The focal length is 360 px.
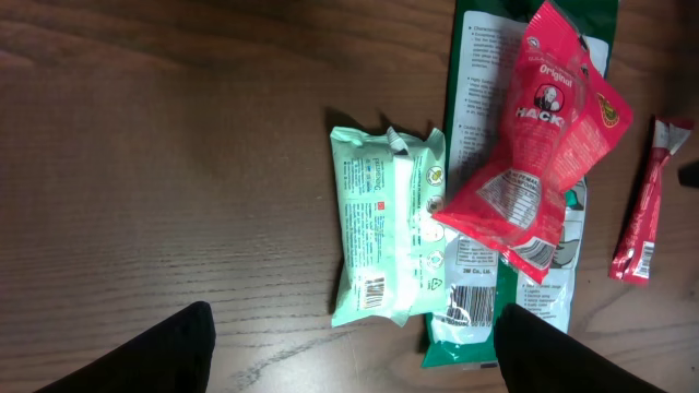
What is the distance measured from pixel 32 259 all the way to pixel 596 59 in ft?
1.31

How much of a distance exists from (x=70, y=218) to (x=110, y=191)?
0.085 ft

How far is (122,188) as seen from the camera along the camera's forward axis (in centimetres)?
20.5

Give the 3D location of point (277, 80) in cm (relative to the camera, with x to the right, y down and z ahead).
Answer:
(-4.7, -7.3, 22.2)

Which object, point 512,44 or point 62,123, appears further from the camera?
point 512,44

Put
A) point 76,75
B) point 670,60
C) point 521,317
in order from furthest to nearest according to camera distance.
1. point 670,60
2. point 76,75
3. point 521,317

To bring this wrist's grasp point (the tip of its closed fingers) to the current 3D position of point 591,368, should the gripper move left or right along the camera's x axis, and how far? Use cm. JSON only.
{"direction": "right", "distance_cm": 4.2}

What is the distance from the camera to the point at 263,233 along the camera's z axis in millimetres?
230

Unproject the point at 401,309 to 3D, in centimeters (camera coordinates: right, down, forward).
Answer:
(3.4, 7.7, 24.4)

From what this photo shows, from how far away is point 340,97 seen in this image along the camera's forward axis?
0.23m

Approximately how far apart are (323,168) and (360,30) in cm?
9.5

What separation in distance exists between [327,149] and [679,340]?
16.45 inches

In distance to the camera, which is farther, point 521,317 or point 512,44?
point 512,44

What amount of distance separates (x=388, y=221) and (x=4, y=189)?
0.700 ft

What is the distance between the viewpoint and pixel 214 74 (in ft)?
0.69

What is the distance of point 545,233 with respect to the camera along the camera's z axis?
23.1 cm

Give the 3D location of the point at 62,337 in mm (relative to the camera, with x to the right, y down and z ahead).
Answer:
(-169, 82, 204)

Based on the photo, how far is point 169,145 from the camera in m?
0.21

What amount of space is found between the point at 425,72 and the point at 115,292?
244 mm

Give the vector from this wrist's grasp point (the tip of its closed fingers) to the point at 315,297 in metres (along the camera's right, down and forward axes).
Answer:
(-0.025, 0.036, 0.150)

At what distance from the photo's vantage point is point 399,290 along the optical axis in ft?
0.78

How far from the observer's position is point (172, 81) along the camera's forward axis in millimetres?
206

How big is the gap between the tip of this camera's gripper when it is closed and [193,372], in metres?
0.04

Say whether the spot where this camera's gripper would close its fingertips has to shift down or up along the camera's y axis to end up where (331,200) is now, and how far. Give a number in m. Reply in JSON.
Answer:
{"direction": "up", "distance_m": 0.031}

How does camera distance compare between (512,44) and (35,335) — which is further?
(512,44)

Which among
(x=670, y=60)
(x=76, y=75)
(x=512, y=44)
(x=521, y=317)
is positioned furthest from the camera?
(x=670, y=60)

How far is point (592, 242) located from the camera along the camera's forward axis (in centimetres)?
31.4
